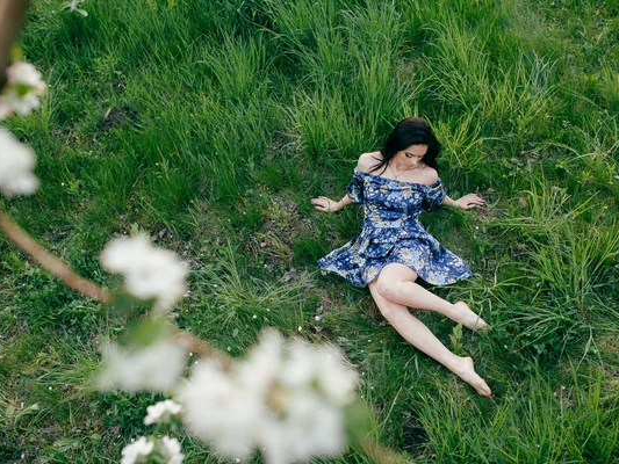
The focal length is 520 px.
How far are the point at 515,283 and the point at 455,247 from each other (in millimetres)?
422

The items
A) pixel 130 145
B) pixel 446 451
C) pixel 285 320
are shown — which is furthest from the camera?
pixel 130 145

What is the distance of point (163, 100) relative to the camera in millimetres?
3477

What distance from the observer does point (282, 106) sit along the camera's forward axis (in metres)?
3.49

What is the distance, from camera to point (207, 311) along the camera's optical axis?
9.51 ft

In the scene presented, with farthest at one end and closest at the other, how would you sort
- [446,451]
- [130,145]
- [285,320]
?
[130,145], [285,320], [446,451]

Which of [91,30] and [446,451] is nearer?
[446,451]

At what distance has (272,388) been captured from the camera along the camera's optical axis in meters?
0.70

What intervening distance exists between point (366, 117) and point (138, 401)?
2096 millimetres

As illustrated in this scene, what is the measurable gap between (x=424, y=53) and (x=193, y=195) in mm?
1809

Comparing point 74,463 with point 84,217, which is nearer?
point 74,463

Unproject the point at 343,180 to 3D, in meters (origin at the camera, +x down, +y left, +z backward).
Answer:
(-0.33, -0.21, -3.31)

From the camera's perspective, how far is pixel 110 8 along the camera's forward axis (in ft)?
12.2

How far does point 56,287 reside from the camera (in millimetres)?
2991

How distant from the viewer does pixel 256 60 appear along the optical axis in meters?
3.53

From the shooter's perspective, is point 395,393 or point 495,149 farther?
point 495,149

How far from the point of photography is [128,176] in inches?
130

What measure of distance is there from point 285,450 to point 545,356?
7.63 feet

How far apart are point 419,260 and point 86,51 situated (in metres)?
2.78

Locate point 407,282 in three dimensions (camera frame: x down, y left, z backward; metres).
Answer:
(0.27, -0.53, -2.82)

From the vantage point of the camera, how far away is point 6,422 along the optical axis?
2682 mm

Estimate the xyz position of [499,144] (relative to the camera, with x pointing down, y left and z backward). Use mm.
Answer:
(-556, -1208, -3303)

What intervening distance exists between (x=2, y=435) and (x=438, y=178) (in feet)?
9.00
